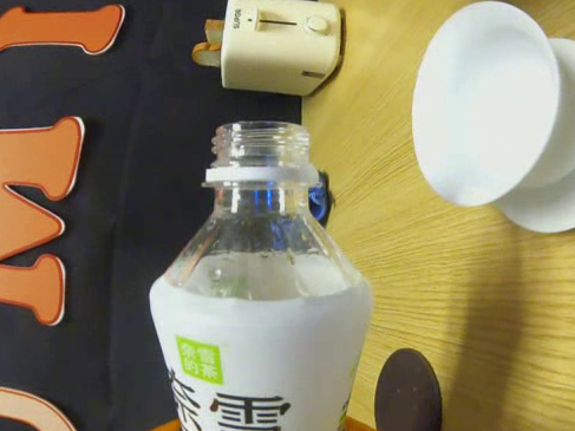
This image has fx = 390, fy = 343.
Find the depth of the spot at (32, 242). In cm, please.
46
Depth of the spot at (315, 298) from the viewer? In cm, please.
8
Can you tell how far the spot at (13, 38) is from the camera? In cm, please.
49
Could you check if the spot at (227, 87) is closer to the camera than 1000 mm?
yes
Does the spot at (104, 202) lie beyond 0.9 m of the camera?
no
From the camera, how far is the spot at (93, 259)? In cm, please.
49
